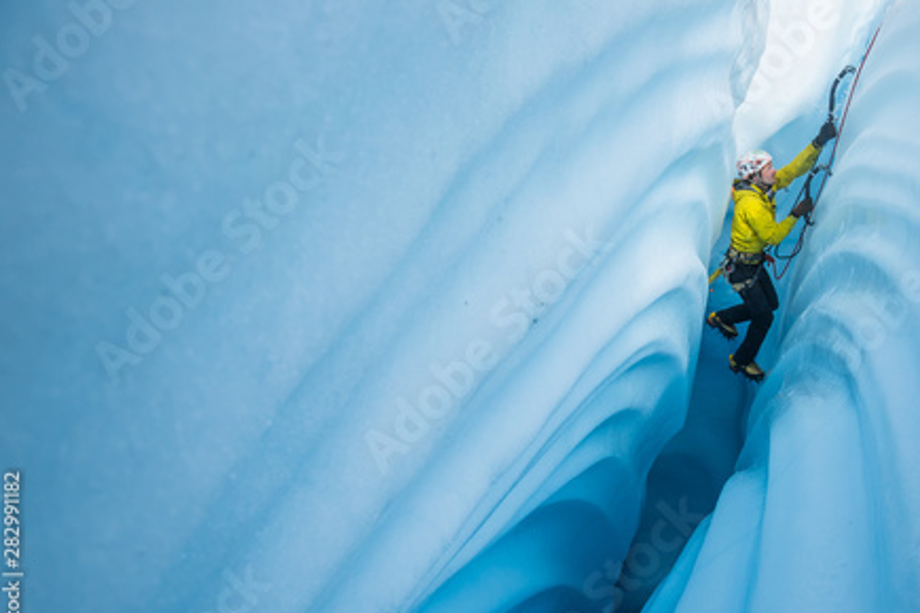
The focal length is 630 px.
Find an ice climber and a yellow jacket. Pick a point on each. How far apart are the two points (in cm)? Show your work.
Ice climber: at (756, 244), depth ~ 465.3 cm
Yellow jacket: at (764, 208), depth ~ 448.4 cm
Gap in the image plane ~ 22.7 cm
Depth gap = 465.3 - 448.4 = 16.9 cm
Total distance = sqrt(gap in the image plane**2 + depth gap**2) = sqrt(22.7**2 + 16.9**2) = 28.3 cm
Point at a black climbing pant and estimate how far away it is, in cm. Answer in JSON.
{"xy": [751, 309], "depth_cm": 491.9}
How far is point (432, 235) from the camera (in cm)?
217.4
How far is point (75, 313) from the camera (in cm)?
177.0
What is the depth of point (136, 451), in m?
1.853
